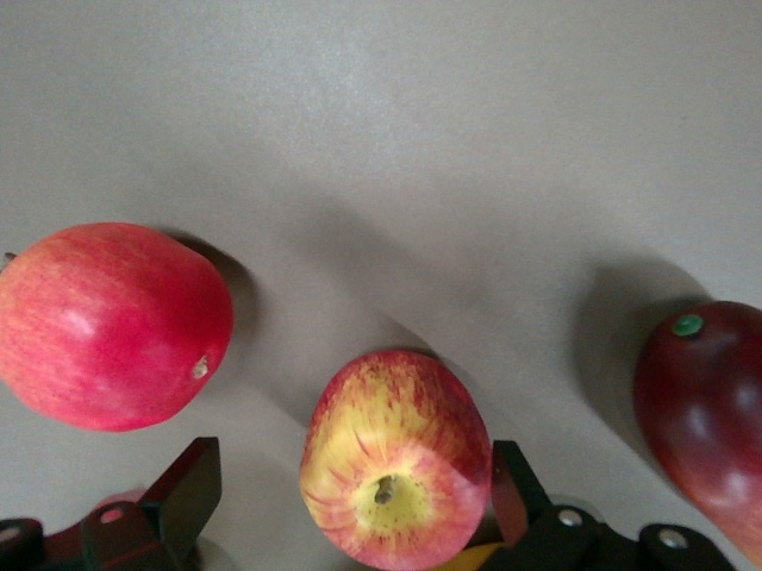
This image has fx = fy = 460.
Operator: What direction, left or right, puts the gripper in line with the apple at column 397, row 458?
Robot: right
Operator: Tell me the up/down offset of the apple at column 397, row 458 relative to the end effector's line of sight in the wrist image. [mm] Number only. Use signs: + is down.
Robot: -11
